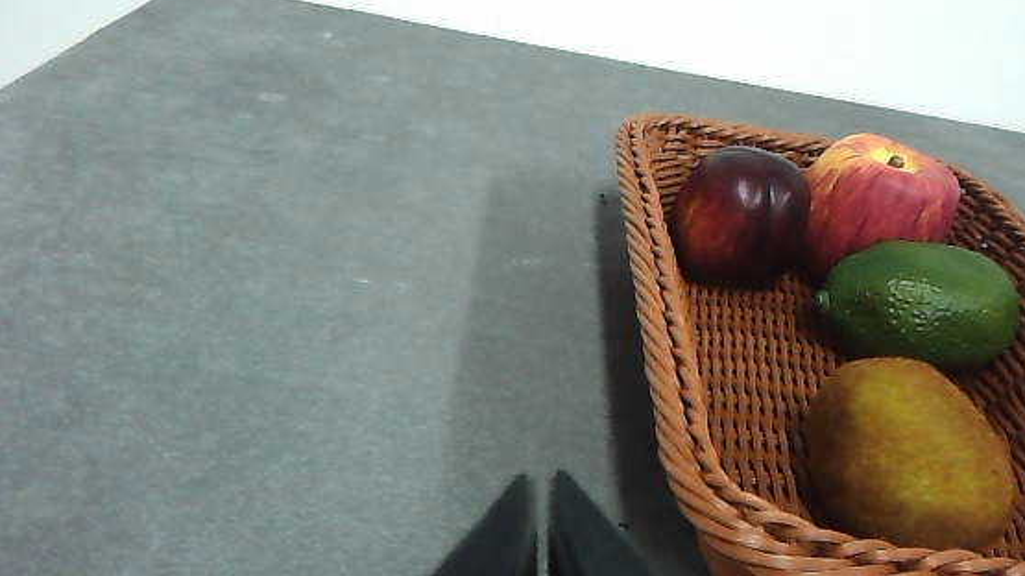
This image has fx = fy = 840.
To put the green avocado at the dark purple fruit located at (737,213), which way in the frame must it move? Choose up or down.
1. up
2. down
1
Judging by depth from the camera, is the dark purple fruit located at (737,213) farther or closer than the brown wicker basket located at (678,388)?
1. farther
2. closer
1
Taking the green avocado as the fixed target, in which direction, right or left, must the dark purple fruit located at (737,213) travel within the frame?
1. left
2. right
2
In the wrist camera image, does the dark purple fruit located at (737,213) need to be moved right or left to be at the yellowish fruit?
1. left
2. right
2
